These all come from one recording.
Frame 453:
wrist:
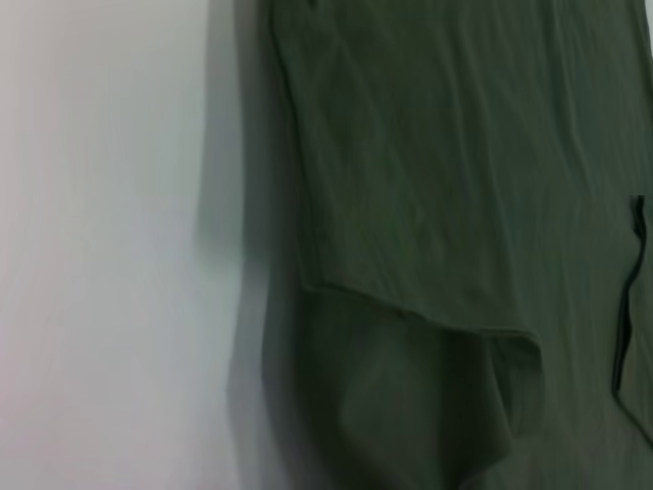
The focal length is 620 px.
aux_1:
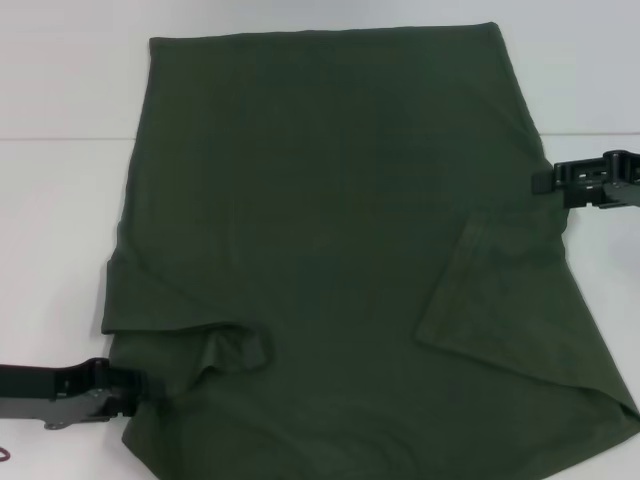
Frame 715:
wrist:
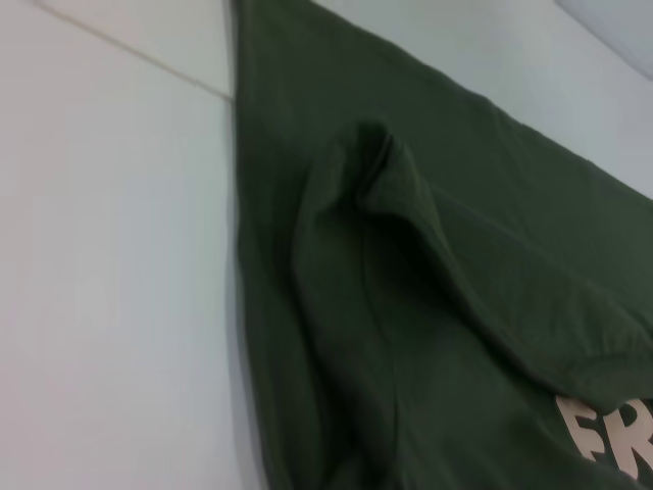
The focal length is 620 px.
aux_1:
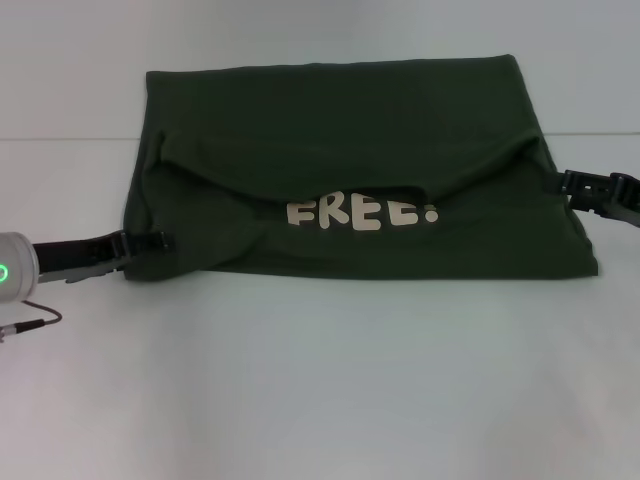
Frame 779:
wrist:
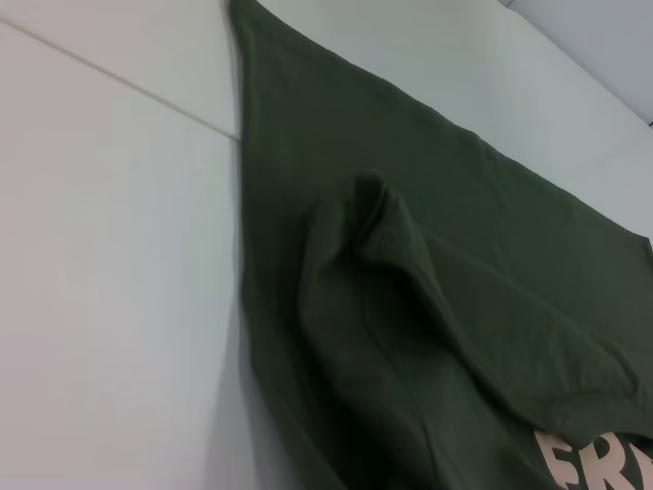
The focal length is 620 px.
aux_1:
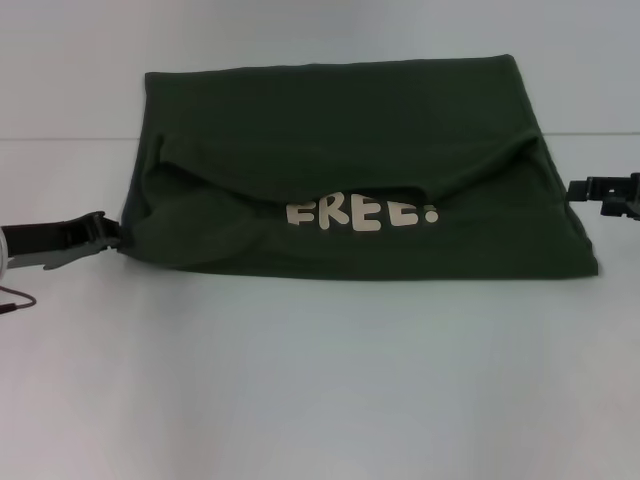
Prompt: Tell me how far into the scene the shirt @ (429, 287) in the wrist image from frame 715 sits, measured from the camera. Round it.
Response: 31 cm

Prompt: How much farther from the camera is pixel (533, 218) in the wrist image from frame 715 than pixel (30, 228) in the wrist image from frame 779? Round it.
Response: 21 cm

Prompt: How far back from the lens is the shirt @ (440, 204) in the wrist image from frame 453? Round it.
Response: 26 cm

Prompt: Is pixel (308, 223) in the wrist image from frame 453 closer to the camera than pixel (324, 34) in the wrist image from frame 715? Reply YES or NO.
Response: YES

